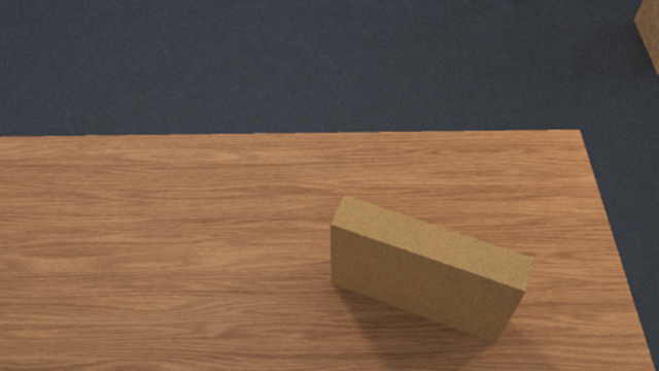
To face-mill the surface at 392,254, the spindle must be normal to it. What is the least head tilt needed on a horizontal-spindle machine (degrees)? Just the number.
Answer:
0
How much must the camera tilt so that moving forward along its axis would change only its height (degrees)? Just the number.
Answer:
35
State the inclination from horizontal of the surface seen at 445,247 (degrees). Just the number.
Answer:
0
